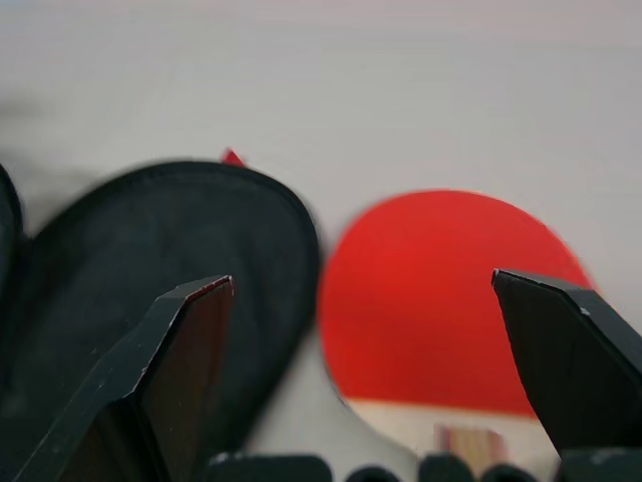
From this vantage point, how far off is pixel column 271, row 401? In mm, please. 185
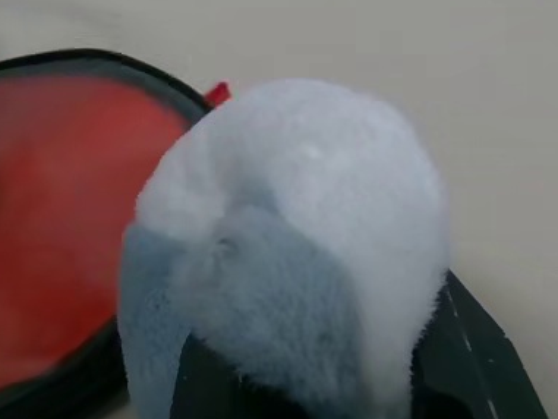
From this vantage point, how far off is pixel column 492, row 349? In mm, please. 66
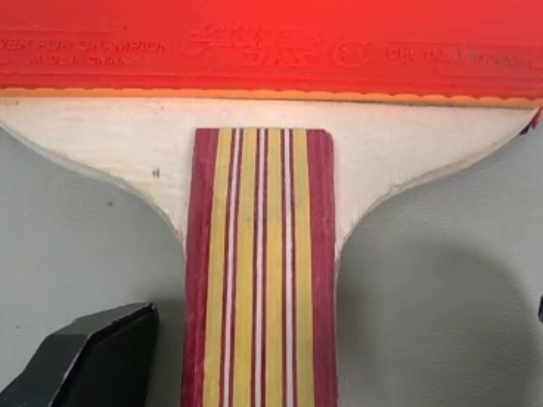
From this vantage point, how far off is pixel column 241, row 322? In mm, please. 84
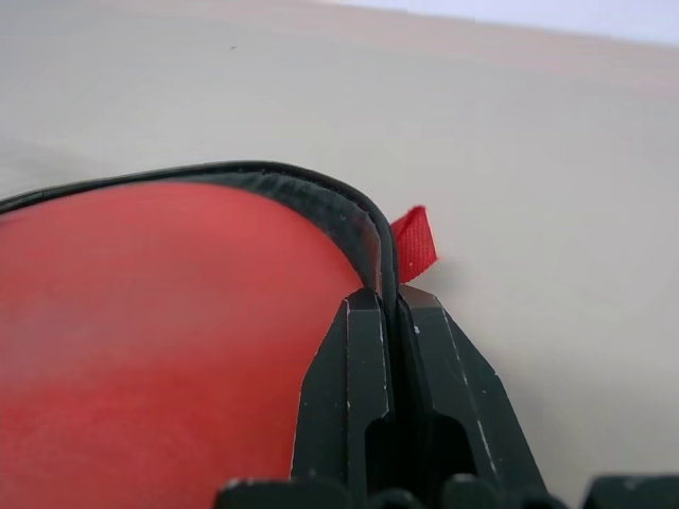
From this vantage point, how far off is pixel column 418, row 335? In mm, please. 71
